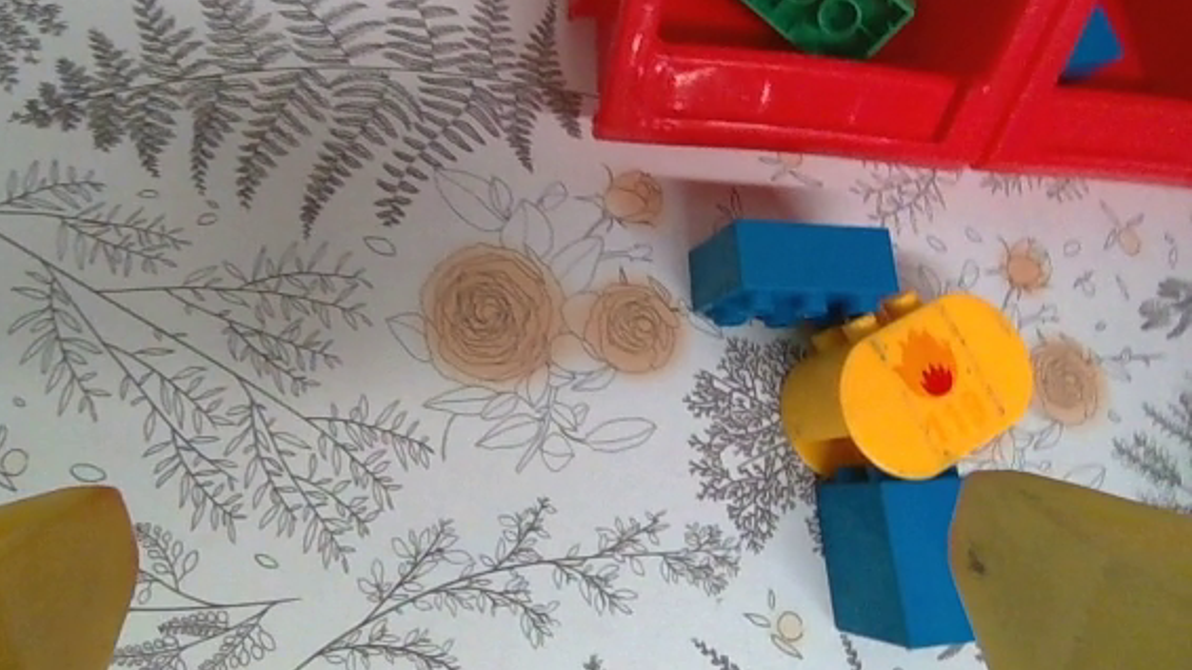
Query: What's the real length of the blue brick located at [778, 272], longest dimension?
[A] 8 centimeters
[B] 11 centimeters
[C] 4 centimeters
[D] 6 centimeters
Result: [D] 6 centimeters
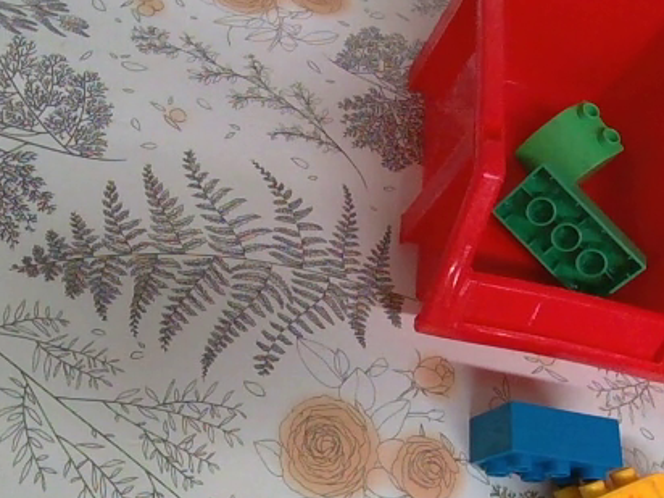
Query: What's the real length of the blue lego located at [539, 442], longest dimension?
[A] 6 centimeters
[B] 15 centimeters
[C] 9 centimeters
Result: [A] 6 centimeters
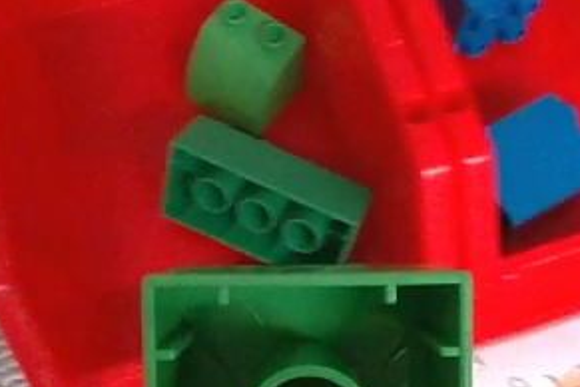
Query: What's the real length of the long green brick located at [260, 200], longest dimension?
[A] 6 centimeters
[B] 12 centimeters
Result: [A] 6 centimeters
